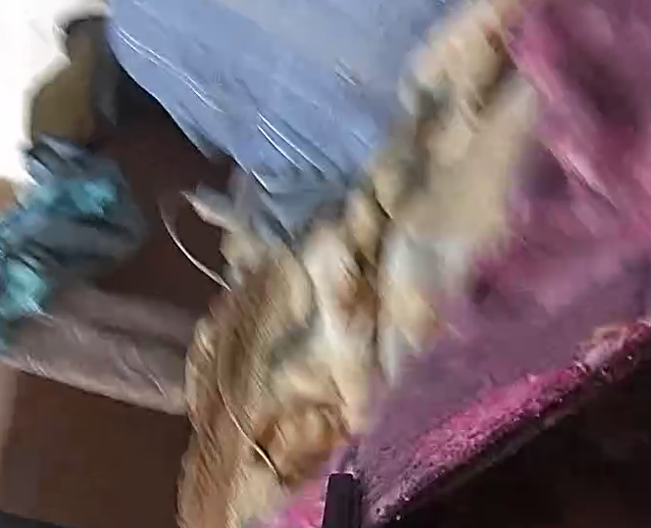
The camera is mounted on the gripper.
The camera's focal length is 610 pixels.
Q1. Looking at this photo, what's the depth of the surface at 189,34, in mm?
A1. 665 mm

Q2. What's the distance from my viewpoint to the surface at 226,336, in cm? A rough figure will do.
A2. 71 cm

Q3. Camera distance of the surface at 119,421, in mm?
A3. 832 mm

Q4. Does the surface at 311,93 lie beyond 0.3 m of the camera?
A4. yes

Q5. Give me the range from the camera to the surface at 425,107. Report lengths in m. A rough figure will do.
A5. 0.50 m

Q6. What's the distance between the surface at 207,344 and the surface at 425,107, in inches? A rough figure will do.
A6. 16 in

